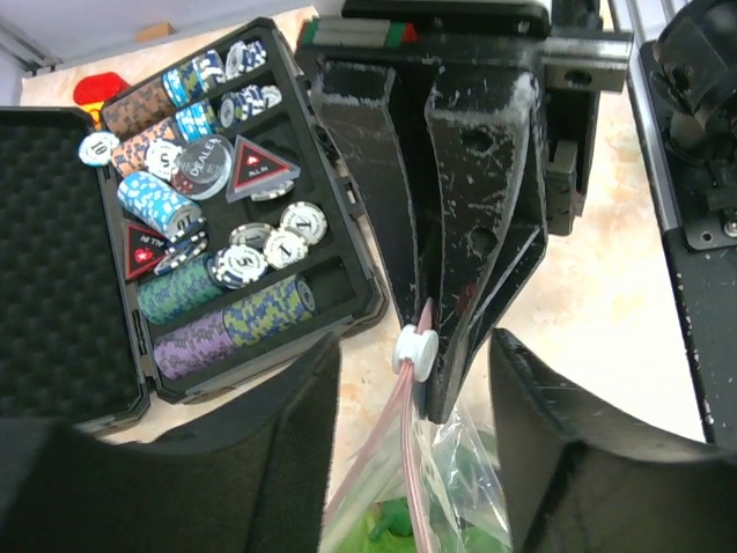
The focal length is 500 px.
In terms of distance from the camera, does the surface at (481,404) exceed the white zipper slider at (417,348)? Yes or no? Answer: Yes.
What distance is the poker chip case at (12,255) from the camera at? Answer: Close to 47.6 cm.
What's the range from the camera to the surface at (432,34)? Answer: I'd say 11.3 cm.
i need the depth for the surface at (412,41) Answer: 11.3 cm from the camera.
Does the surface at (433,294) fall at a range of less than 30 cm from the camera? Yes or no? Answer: Yes.
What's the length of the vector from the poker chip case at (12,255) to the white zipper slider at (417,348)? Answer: I'd say 46.2 cm.
